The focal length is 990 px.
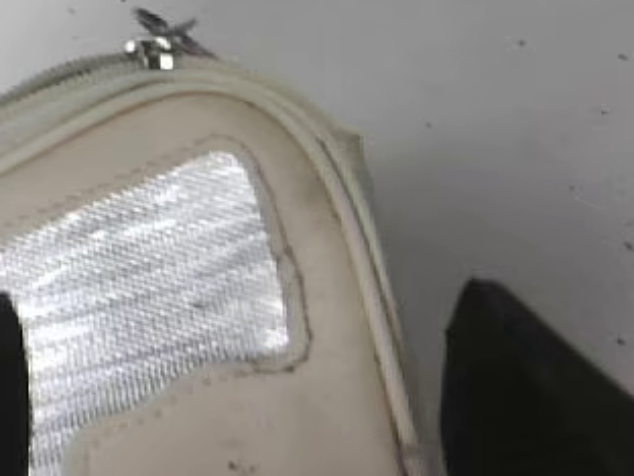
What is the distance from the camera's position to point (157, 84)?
179mm

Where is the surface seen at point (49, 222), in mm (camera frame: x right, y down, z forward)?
(-50, -3, 183)

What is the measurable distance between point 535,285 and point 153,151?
164 mm

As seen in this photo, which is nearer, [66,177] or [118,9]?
[66,177]

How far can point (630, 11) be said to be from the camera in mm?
316

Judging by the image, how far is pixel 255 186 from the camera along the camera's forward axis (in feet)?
0.571

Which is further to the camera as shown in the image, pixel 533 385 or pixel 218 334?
pixel 218 334

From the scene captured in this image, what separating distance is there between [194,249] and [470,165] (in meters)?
0.156

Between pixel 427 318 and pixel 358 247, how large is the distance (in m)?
0.145

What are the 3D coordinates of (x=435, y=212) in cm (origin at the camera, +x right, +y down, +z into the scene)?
(3.7, -0.8, 31.3)

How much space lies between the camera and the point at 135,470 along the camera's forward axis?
17.1 centimetres

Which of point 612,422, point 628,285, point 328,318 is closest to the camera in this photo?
point 612,422

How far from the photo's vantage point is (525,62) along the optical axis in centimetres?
31.6

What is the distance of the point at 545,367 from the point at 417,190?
217 mm

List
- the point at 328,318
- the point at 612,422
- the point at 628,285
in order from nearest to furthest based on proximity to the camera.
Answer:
1. the point at 612,422
2. the point at 328,318
3. the point at 628,285

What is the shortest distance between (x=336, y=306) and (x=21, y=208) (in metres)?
0.063

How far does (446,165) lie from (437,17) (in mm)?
49

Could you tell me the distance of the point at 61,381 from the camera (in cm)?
17.9

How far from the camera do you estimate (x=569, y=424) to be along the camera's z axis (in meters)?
0.089

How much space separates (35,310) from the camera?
0.182 m

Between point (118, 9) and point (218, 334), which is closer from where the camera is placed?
point (218, 334)

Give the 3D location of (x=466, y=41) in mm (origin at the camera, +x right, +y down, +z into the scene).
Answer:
(48, -63, 318)

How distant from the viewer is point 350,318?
6.61 inches
